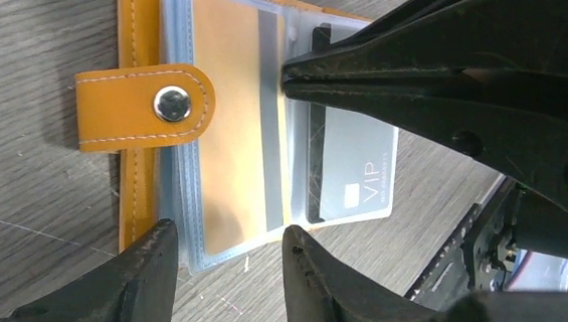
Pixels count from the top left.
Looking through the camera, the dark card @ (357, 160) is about 8.2 inches away.
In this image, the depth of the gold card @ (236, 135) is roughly 6.2 inches.
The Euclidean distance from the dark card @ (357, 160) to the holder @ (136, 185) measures 4.4 inches.
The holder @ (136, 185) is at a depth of 5.3 inches.
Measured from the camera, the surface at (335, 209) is 8.1 inches away.
